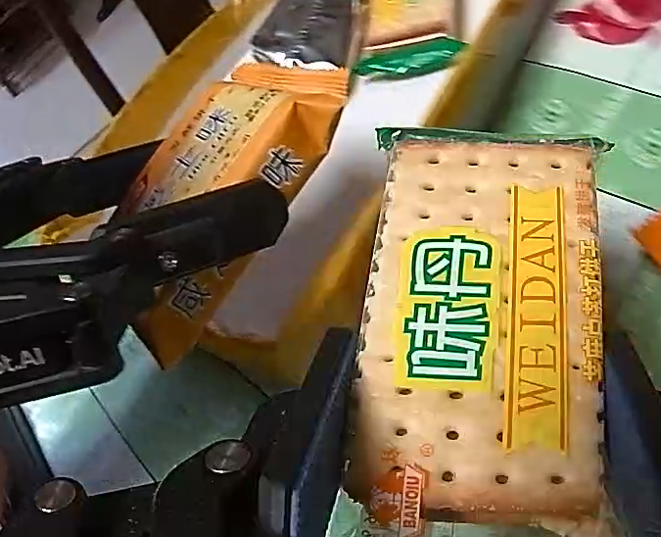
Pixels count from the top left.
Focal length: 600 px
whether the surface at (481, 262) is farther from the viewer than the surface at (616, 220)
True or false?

false

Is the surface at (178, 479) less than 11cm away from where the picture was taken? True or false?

true

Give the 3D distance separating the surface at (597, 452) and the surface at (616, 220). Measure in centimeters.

13cm

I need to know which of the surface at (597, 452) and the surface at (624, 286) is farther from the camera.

the surface at (624, 286)

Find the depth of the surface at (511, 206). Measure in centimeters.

12cm

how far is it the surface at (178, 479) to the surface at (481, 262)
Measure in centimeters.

7cm

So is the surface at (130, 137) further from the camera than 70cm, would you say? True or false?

false

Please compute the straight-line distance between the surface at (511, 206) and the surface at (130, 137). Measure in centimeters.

26cm

